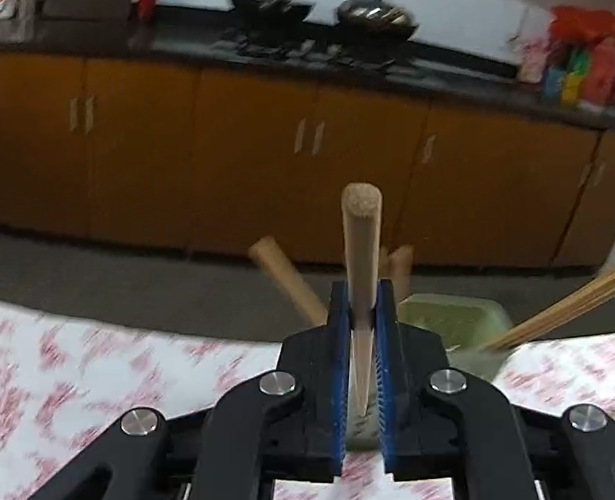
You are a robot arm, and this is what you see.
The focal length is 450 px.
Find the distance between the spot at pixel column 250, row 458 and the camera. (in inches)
I'd estimate 2.6 in.
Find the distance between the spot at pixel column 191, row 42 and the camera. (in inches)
I'd estimate 53.1 in.
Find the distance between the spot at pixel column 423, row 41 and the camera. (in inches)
I'd estimate 69.5 in.
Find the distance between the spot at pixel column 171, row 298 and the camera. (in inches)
I'd estimate 57.2 in.
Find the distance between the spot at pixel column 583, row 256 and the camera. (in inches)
I'd estimate 71.5 in.
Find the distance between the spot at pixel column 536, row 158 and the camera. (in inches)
I'd estimate 59.5 in.
